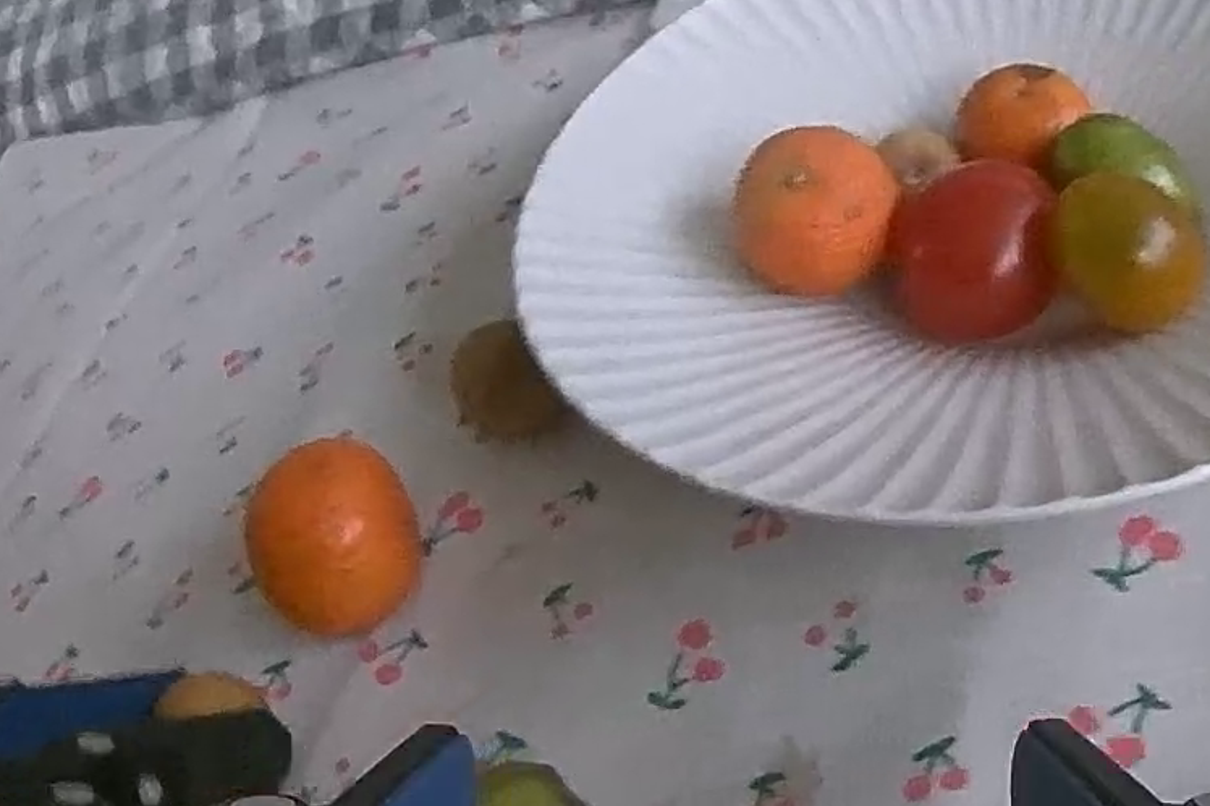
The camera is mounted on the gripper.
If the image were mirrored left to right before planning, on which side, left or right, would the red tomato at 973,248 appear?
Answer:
Left
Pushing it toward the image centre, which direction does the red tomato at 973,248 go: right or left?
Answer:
Left
